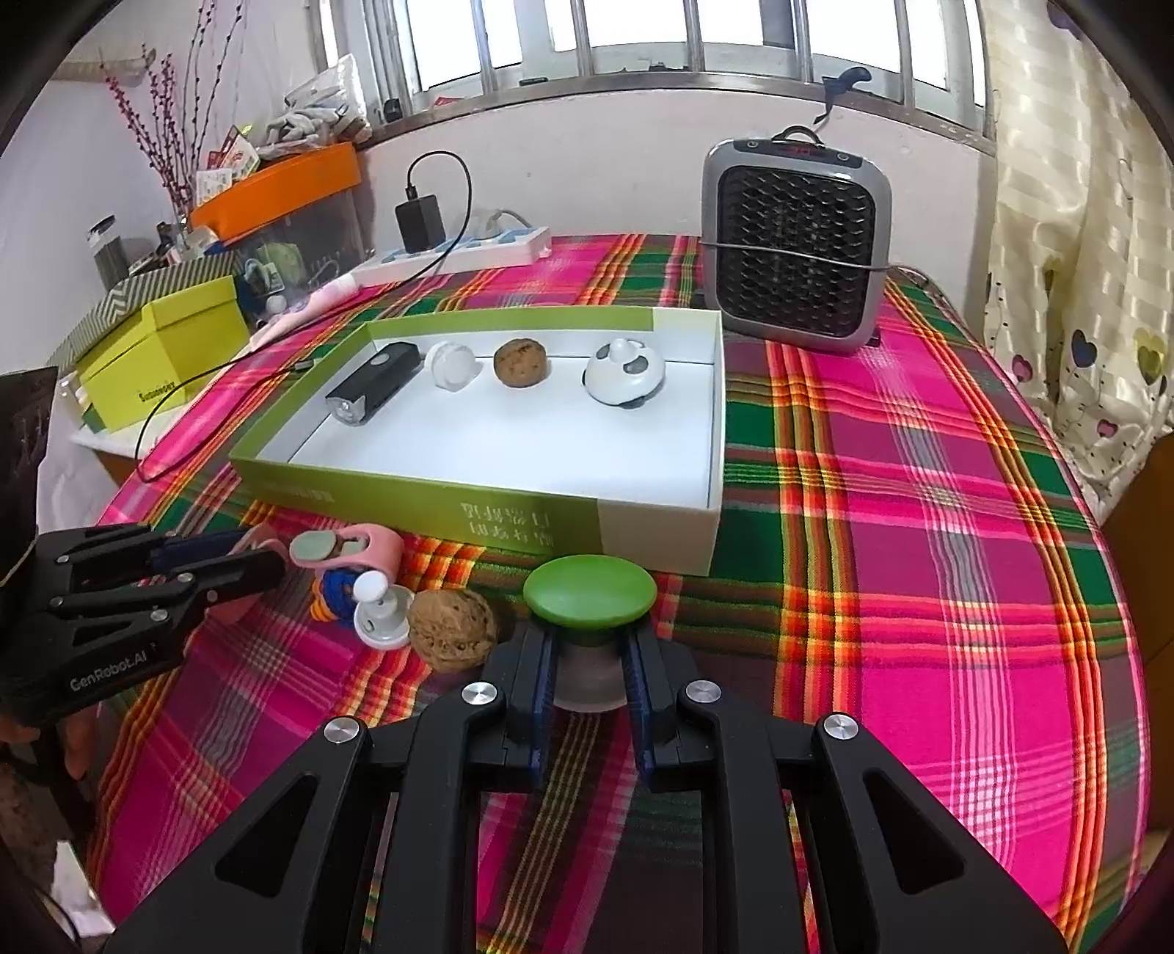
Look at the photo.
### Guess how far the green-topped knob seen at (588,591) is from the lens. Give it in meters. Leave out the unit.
0.108

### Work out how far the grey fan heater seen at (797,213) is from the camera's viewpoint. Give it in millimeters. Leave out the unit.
197

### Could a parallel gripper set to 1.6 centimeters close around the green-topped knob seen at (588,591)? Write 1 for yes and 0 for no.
0

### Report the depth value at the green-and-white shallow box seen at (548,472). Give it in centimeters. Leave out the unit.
20.1

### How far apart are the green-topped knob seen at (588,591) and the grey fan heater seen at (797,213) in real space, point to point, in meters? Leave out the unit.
0.233

